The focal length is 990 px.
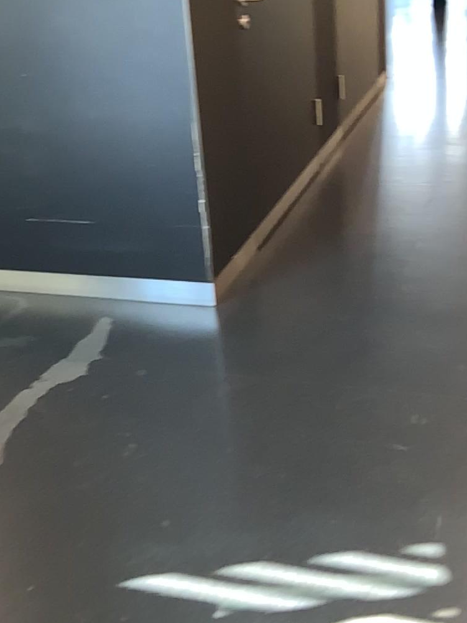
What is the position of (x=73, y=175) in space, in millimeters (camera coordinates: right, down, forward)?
(-575, -491, 3517)

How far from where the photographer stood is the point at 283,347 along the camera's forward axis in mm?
3315

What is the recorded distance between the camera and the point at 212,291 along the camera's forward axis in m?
3.71

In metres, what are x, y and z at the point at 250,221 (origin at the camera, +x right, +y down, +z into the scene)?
(0.07, -0.39, 4.23)

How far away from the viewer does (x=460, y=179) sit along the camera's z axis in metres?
4.60

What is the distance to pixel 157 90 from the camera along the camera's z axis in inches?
129

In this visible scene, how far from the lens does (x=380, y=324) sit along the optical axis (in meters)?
3.40

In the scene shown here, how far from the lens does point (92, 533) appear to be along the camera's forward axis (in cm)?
248

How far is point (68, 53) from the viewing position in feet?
10.9

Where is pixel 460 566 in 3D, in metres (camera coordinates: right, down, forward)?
(0.51, 0.57, 2.28)

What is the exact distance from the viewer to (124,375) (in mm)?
3222

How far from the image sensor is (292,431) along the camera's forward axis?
285 cm
